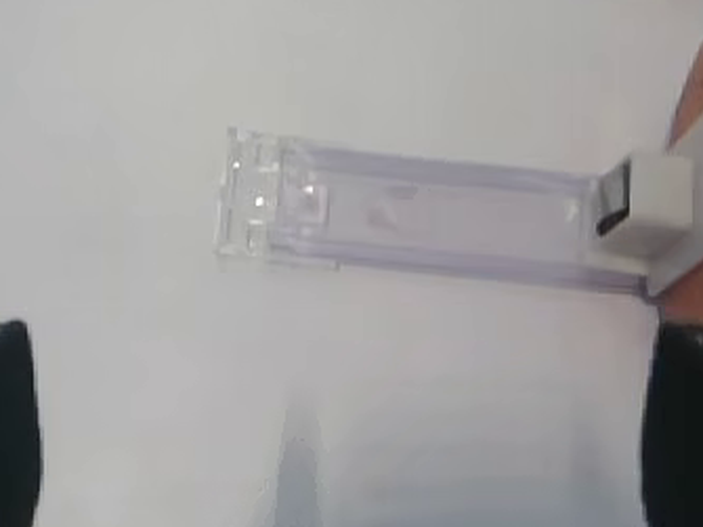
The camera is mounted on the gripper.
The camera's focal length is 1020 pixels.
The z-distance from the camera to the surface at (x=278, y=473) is 28.8 centimeters.
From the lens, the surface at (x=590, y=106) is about 31.5 centimeters away.
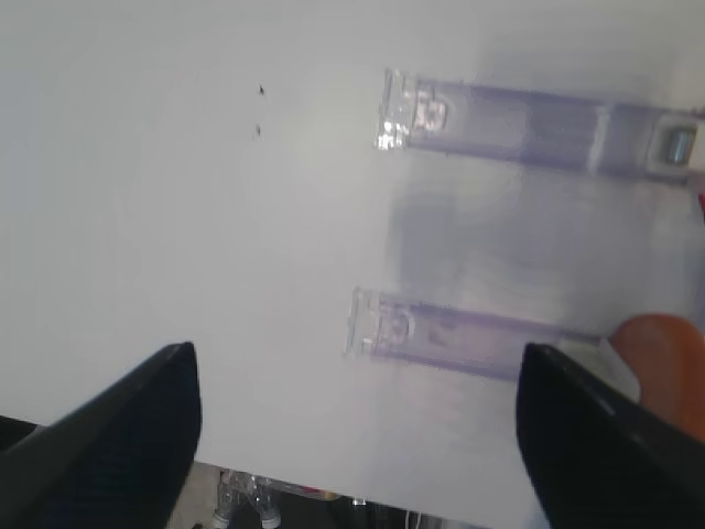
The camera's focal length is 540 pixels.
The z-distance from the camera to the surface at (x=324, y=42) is 26.6 centimeters.
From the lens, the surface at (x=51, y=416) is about 34.1 centimeters away.
